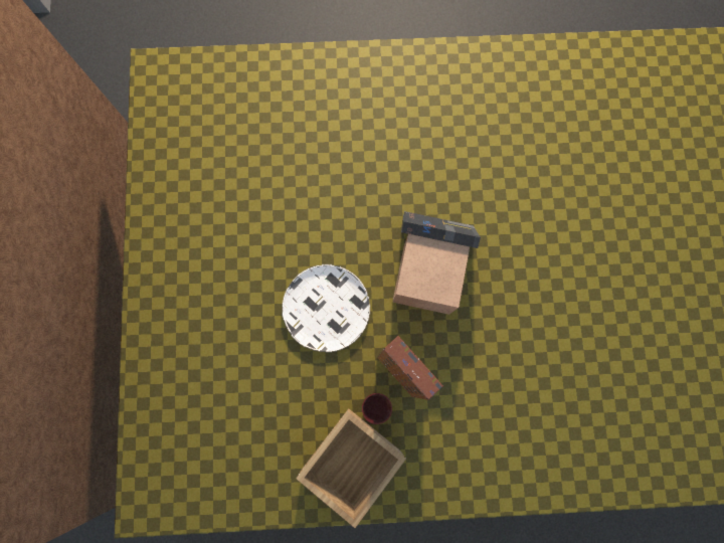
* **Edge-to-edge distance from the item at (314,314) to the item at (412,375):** 2 inches
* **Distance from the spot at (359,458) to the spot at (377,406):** 4 inches
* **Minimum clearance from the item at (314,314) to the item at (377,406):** 4 inches
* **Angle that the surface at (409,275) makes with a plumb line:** 90°
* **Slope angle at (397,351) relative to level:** 0°
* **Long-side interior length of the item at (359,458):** 4 inches
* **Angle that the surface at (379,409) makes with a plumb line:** 89°
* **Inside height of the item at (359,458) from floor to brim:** 4 inches
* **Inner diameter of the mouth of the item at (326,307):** 6 inches
